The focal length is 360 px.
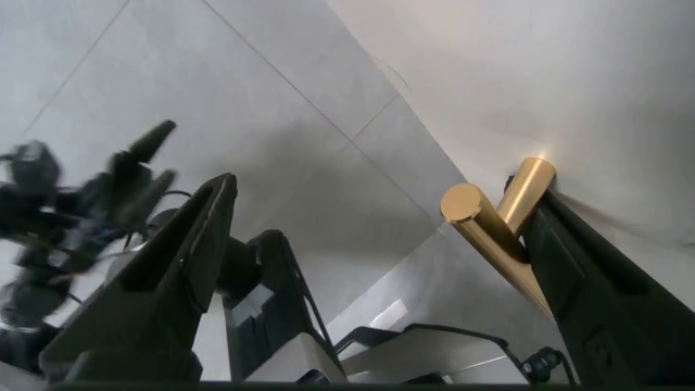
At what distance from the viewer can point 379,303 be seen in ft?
3.310

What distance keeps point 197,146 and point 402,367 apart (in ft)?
1.756

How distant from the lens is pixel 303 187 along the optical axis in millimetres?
760

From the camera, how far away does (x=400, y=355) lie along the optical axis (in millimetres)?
584

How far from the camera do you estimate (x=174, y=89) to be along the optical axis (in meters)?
0.590

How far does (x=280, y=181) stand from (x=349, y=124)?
0.615ft

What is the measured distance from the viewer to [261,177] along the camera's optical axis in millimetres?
722

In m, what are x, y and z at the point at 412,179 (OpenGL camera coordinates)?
(0.157, 0.034, -0.809)

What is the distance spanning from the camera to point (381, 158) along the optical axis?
75.3 centimetres

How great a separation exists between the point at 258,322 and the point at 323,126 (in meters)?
0.374

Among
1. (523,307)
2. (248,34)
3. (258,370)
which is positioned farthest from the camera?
(523,307)

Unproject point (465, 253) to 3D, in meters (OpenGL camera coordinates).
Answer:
(0.305, -0.148, -0.879)

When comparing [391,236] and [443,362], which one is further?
[391,236]

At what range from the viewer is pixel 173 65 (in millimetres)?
570

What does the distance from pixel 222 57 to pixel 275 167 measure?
0.228 m

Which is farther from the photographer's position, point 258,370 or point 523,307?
point 523,307

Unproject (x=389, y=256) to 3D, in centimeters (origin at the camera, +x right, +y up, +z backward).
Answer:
(12.4, -17.0, -95.7)

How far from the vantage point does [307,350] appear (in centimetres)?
40.5

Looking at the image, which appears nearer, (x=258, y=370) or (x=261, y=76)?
(x=258, y=370)

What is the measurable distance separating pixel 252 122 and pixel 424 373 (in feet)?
1.692

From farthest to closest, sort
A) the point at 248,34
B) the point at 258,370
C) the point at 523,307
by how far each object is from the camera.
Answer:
1. the point at 523,307
2. the point at 248,34
3. the point at 258,370

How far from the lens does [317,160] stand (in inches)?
28.44

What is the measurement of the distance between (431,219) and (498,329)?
293 millimetres
